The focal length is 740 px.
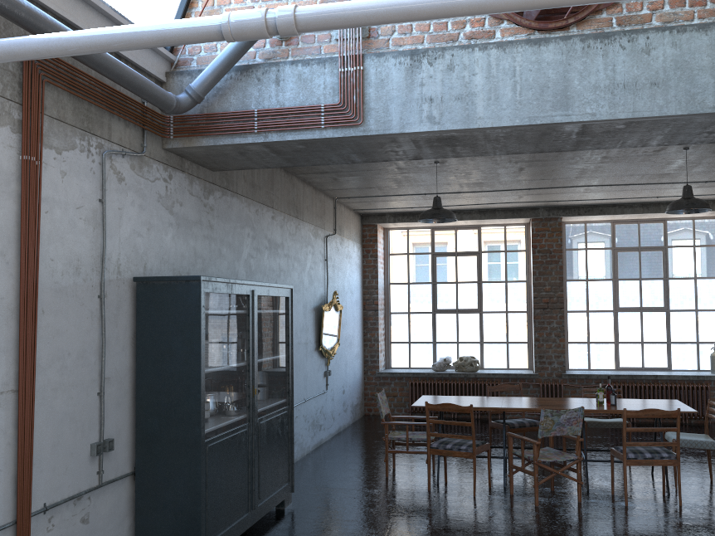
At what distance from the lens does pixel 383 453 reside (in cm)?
1037

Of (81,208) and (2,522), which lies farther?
(81,208)

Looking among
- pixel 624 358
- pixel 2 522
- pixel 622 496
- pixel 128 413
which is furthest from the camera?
pixel 624 358

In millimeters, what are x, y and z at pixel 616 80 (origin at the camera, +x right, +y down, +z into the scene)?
(1934, -1402, 5533)

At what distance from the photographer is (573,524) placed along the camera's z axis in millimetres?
6884

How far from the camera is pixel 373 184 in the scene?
36.1 feet

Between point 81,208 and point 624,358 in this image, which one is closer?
point 81,208

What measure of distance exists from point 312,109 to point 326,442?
258 inches

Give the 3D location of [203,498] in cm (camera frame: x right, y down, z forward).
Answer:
(-117, 175, 557)

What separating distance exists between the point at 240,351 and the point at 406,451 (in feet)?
10.6

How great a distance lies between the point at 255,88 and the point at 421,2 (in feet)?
12.3

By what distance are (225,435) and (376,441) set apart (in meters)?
5.58

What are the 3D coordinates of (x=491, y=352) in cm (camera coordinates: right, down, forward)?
(264, 166, 1457)

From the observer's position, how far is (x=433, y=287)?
48.8 ft

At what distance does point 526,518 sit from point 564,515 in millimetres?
396

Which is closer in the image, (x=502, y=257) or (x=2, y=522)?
(x=2, y=522)

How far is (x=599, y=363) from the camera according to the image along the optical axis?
14.1m

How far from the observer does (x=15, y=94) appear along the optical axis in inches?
175

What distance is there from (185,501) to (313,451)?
5.13 meters

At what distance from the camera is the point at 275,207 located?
9264 millimetres

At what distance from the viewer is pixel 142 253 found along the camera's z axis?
19.4ft

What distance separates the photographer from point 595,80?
219 inches

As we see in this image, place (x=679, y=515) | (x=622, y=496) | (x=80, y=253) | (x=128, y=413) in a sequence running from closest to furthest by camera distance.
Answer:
(x=80, y=253) < (x=128, y=413) < (x=679, y=515) < (x=622, y=496)
